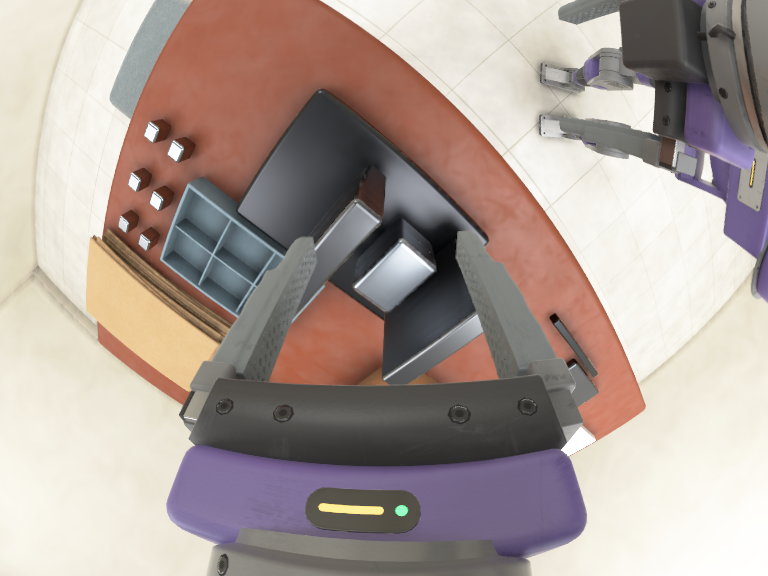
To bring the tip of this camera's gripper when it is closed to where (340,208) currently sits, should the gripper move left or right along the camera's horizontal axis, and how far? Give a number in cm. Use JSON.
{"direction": "left", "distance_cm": 3.2}

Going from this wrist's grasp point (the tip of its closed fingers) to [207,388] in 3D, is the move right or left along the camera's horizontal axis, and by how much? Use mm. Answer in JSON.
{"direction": "left", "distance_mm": 51}

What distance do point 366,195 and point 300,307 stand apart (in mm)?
100

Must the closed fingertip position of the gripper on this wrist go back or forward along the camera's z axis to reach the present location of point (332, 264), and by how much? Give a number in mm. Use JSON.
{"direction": "forward", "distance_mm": 38}

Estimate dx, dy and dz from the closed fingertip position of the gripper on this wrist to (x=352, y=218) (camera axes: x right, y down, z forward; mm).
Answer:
(-21, -21, 19)

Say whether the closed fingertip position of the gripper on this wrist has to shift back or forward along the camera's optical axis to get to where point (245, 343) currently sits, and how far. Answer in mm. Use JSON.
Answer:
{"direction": "back", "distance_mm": 76}

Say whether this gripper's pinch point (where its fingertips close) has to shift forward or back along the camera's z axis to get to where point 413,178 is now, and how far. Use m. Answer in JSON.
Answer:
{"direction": "forward", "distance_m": 0.129}

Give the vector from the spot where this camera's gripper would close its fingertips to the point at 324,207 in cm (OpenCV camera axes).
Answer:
(-6.6, -6.5, 14.9)

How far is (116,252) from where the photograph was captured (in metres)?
0.354

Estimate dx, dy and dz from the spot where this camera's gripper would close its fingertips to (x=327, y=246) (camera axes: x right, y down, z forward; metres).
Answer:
(-0.039, -0.004, 0.030)

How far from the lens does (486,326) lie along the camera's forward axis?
0.358 ft

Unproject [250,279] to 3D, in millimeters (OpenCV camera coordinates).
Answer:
(-179, -11, 372)

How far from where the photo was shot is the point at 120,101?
0.702 m

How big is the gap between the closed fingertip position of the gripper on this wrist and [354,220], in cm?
3.4

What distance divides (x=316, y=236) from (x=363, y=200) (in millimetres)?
58

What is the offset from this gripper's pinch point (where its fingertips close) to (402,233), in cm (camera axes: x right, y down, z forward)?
(1.7, -2.8, 11.3)

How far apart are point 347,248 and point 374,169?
0.121 m

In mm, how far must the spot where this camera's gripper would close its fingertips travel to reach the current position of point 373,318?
279

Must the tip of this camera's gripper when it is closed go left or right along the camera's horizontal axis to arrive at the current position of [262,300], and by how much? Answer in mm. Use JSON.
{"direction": "left", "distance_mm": 49}

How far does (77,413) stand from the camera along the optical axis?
3.725 feet
